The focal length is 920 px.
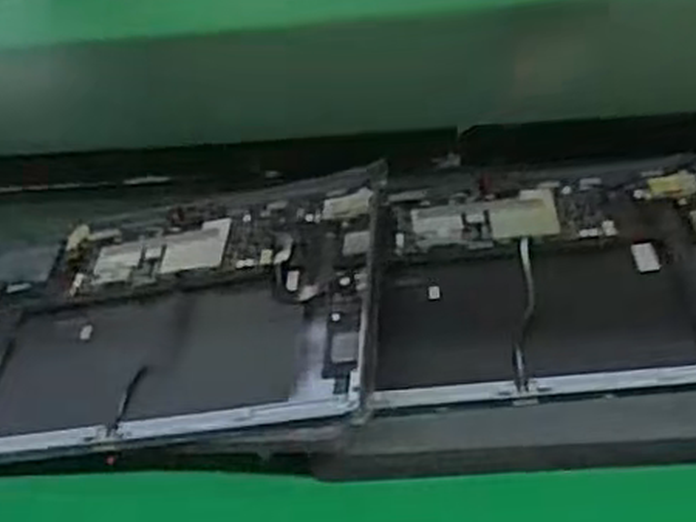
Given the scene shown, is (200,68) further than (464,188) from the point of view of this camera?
Yes

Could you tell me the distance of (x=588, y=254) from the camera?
1.667 feet

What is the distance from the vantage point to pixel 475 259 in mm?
515

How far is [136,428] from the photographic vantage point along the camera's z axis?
44.4 cm

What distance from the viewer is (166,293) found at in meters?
0.513

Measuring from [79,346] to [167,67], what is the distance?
771mm

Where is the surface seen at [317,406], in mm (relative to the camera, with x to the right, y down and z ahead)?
(-14, 66, 420)

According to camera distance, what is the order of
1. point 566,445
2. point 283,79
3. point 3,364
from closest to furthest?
point 566,445 < point 3,364 < point 283,79

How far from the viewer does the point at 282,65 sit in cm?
125.4

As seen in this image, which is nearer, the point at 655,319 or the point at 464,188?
the point at 655,319

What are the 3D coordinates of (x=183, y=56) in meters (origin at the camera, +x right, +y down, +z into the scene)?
(-0.219, -0.272, 1.205)

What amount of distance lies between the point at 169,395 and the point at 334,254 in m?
0.112

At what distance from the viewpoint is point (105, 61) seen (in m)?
1.160

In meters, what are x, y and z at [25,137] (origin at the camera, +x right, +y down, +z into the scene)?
(-0.406, -0.156, 1.147)

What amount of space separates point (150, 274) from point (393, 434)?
175 mm

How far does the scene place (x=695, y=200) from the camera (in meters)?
0.524

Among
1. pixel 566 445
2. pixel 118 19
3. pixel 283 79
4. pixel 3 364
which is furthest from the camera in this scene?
pixel 283 79

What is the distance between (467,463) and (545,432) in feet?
0.131

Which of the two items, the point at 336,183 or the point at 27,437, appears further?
the point at 336,183

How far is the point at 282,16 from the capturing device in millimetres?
1216

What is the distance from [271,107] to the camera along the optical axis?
1.269 metres

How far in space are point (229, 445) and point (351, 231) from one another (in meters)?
0.135

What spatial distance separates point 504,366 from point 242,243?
163 millimetres
